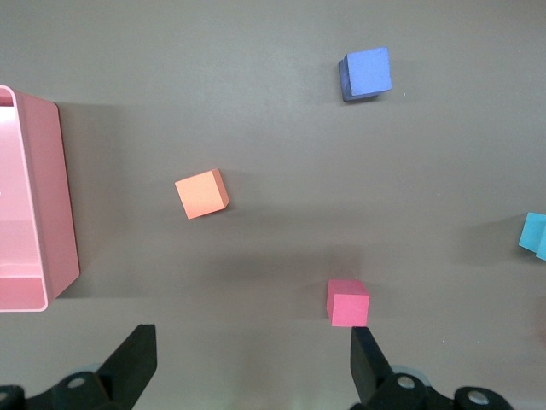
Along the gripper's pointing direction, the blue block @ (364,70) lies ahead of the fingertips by 32 centimeters.
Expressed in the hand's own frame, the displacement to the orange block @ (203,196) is 10 centimeters to the left, 5 centimeters up and 34 centimeters forward.
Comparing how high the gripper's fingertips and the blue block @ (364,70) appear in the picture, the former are lower.
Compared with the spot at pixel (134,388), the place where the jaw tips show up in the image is higher.
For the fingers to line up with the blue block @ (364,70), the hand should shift 14 centimeters to the right.
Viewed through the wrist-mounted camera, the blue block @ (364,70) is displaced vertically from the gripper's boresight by 23 centimeters up.
